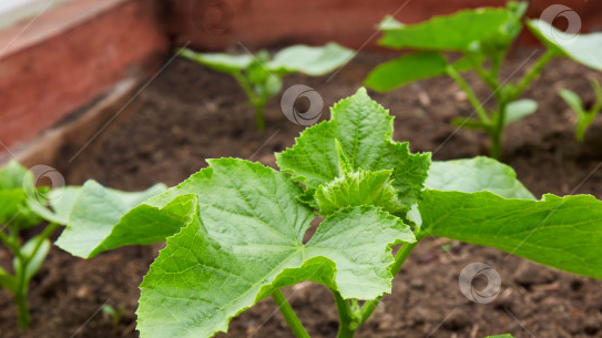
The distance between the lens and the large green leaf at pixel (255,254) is 0.414 meters.
